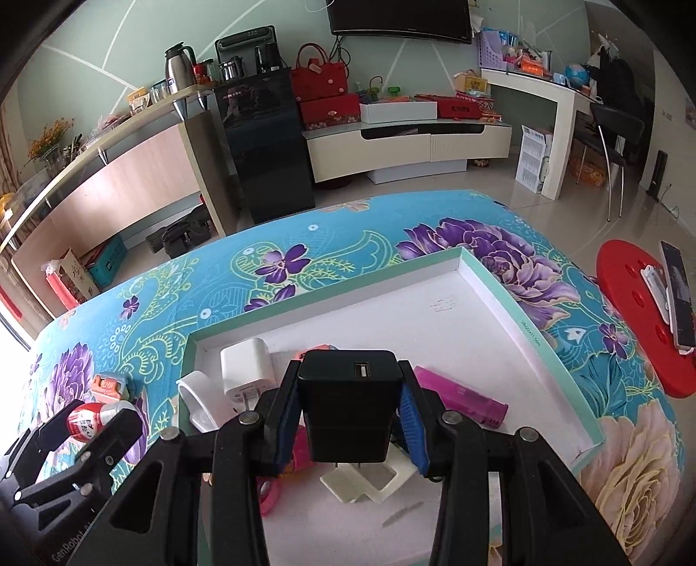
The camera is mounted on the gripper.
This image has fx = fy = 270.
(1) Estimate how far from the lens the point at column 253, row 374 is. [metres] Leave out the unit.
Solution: 0.191
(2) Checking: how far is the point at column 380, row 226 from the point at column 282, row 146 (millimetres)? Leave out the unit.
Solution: 942
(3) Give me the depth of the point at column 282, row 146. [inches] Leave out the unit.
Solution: 39.6
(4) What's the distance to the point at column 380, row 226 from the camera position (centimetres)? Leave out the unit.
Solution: 33.2
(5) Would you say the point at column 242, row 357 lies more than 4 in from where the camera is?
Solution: Yes
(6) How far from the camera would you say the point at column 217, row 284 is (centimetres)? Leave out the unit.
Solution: 30.2
